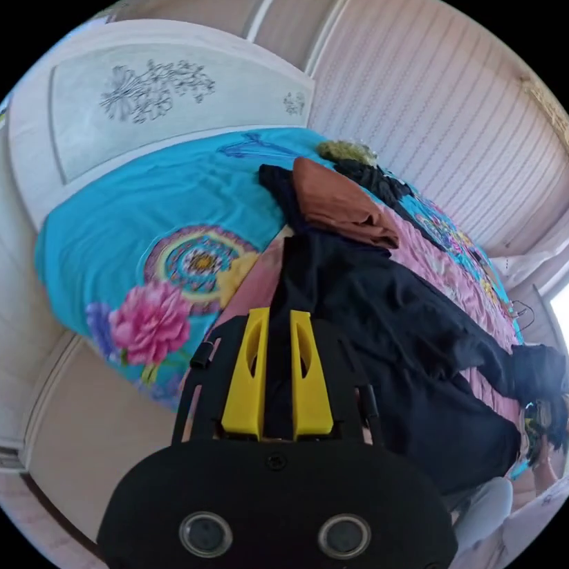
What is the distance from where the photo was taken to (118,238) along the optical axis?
30.5cm

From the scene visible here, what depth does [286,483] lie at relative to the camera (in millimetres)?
34

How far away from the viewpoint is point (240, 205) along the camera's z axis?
0.466m

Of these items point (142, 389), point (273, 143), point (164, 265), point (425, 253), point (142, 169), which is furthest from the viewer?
point (273, 143)

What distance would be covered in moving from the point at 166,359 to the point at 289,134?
5.172 feet

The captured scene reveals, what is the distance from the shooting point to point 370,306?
303 mm

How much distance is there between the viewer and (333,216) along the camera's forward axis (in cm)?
42.0

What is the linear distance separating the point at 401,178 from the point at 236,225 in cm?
207.7

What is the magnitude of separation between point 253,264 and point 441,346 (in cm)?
42.6

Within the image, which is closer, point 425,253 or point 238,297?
point 238,297

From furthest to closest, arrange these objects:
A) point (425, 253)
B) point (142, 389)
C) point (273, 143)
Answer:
1. point (273, 143)
2. point (425, 253)
3. point (142, 389)

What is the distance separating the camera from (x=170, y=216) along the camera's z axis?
377mm

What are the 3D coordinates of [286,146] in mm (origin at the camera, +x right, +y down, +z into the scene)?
(13, -804, 987)

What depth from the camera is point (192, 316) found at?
0.861ft

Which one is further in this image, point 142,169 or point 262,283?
point 142,169

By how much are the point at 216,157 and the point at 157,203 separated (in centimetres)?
37.8

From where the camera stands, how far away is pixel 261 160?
721 mm

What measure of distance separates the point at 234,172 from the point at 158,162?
0.839ft

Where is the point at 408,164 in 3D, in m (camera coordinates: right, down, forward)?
(1.232, -1.247, 1.552)

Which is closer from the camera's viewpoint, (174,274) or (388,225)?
(174,274)

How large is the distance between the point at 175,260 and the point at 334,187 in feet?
1.513

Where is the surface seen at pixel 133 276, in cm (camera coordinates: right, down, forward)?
(-25.9, -2.2, 27.6)

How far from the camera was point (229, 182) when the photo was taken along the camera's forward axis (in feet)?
1.707
